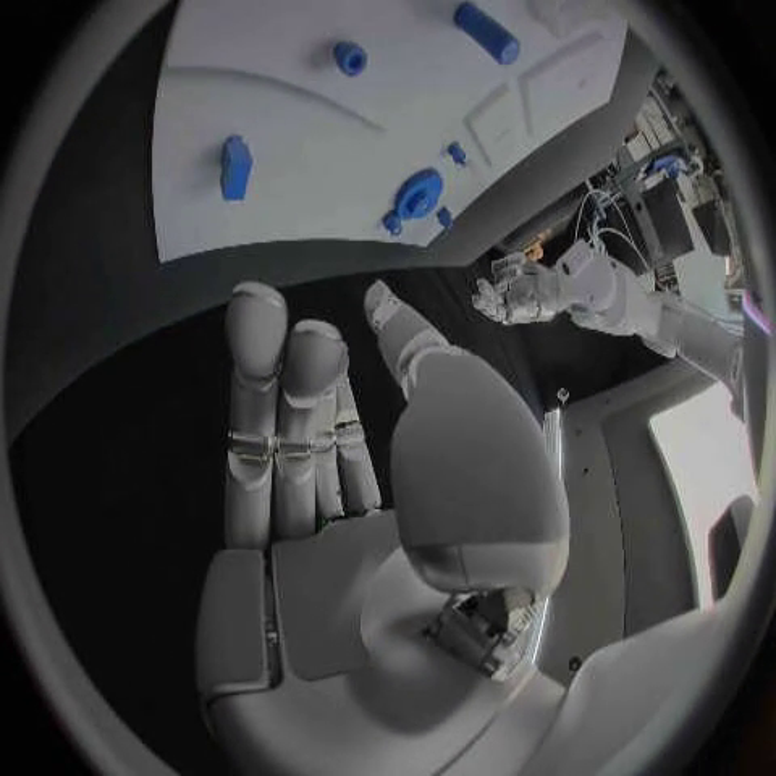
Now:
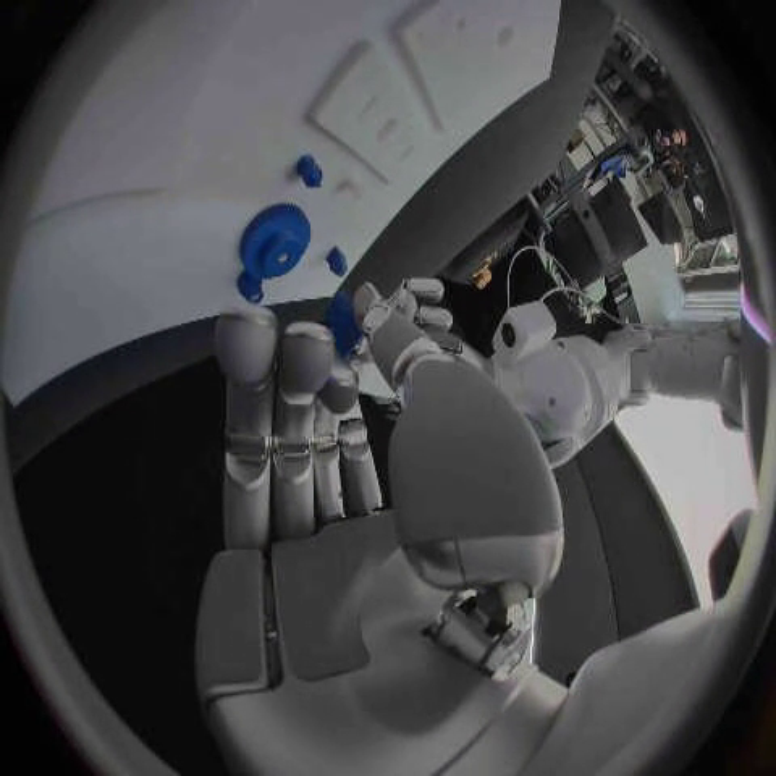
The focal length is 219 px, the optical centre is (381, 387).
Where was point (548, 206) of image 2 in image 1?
[603, 192]
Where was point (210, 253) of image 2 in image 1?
[380, 189]
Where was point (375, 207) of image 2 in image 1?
[477, 182]
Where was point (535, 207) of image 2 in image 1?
[591, 193]
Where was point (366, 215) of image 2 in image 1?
[470, 187]
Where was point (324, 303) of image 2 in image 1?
[418, 251]
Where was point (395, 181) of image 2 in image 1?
[495, 166]
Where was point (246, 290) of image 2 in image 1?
[391, 224]
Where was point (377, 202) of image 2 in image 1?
[479, 179]
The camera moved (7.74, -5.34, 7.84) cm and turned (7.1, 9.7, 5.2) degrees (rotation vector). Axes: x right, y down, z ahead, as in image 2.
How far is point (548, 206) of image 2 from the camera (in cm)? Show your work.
In image 1: (603, 192)
Lens distortion: too large to triangulate
Depth by eye: about 68.4 cm
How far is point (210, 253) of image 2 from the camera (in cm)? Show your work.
In image 1: (380, 189)
Lens distortion: too large to triangulate
Depth by eye: about 11.8 cm
